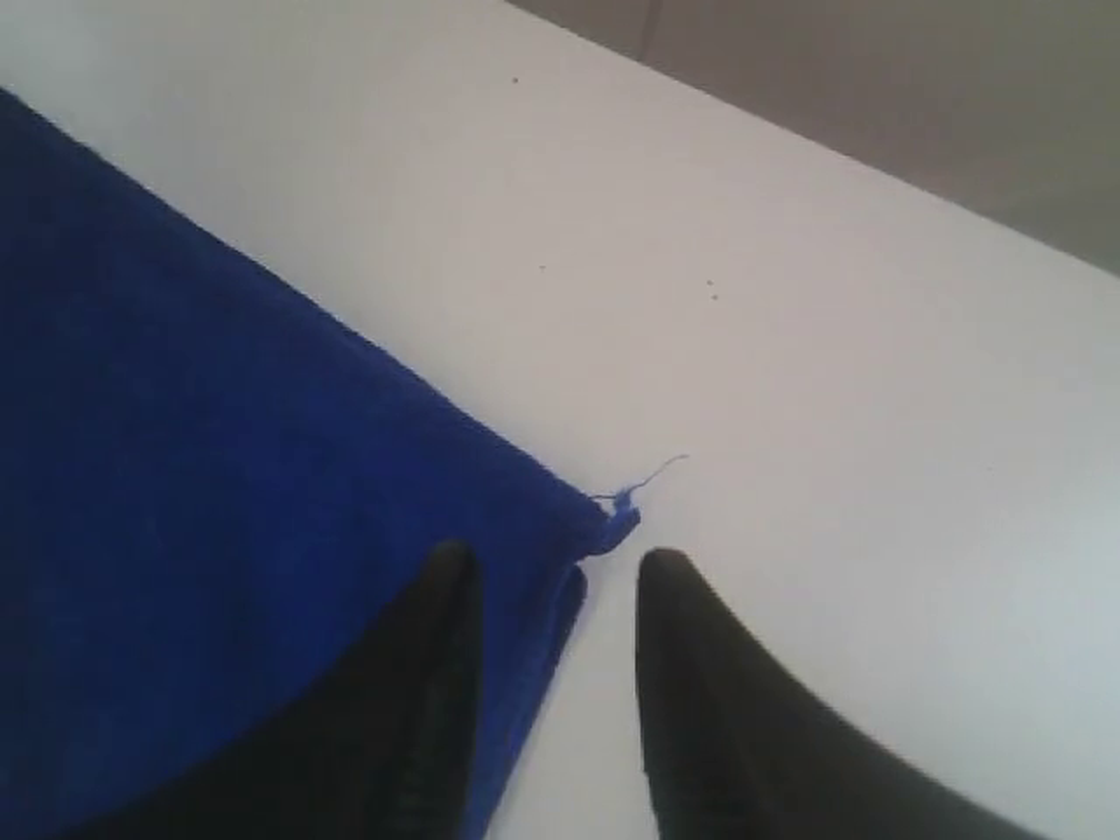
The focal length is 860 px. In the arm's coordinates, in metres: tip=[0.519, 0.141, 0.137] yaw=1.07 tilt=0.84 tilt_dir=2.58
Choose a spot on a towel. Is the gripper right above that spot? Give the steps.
Towel: pixel (212, 403)
Spot straight below the gripper: (512, 722)
Offset right in the image ≈ -0.097 m
Offset up in the image ≈ 0.093 m
Image right, in the arm's axes = (cos(yaw), sin(yaw)) = (cos(1.07), sin(1.07)) = (0.480, 0.877)
Image up, in the arm's axes = (-sin(yaw), cos(yaw)) = (-0.877, 0.480)
Move = offset right × image right + offset up × image up = -0.097 × (0.480, 0.877) + 0.093 × (-0.877, 0.480) = (-0.128, -0.040) m
Target = tip + move = (0.519, 0.141) + (-0.128, -0.040) = (0.391, 0.101) m
Distance to move = √((-0.128)² + (-0.040)²) = 0.134 m
Lined up (within 0.02 m)? 0.134 ≥ 0.02, so no
